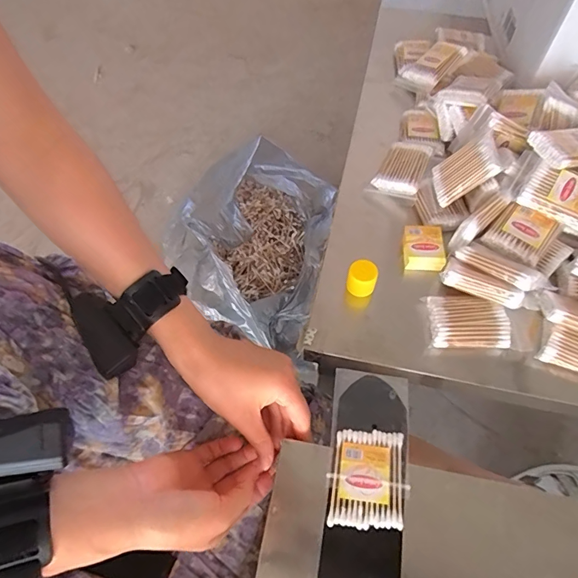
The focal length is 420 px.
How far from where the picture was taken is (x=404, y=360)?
0.410 metres

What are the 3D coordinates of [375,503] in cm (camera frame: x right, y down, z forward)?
(6.8, 17.0, 33.4)

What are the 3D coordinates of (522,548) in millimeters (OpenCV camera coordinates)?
(186, 207, 337)

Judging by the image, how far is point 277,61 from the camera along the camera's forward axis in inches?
61.22

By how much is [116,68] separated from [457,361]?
1.641 meters

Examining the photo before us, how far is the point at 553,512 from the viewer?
33.4cm

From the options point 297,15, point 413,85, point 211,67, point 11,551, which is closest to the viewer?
point 11,551

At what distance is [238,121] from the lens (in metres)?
1.331

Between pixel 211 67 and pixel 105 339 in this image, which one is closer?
pixel 105 339

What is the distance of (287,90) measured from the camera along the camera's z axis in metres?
1.450

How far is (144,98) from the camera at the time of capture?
1445 millimetres

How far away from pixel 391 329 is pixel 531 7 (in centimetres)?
49.5

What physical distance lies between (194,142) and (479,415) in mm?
1064

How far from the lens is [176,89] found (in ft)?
4.808

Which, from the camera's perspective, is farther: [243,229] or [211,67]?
[211,67]

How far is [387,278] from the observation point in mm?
474

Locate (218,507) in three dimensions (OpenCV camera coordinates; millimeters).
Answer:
(-52, 161, 310)

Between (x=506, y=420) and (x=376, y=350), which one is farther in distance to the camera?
(x=506, y=420)

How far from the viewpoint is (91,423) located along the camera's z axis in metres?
0.343

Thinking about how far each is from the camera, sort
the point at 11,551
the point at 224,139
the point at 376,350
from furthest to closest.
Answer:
the point at 224,139 > the point at 376,350 > the point at 11,551

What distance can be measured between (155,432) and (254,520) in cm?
13.1

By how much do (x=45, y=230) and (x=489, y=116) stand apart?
1.549 feet

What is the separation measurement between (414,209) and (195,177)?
0.823m
